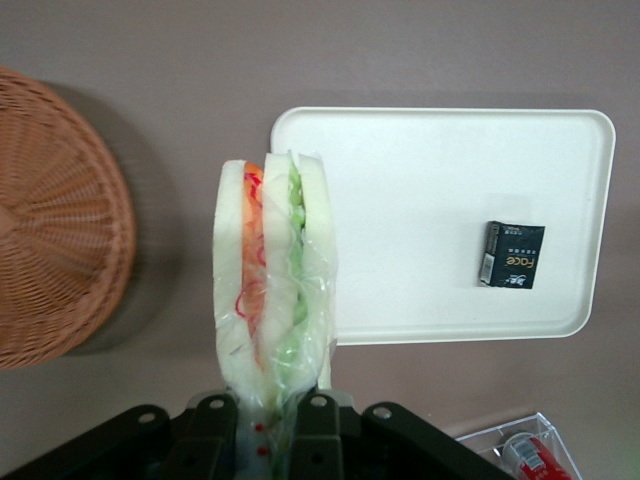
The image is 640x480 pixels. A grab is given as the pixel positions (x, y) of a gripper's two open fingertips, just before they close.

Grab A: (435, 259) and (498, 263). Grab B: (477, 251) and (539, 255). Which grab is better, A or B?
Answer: B

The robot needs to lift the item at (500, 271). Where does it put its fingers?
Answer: [[493, 288], [530, 218]]

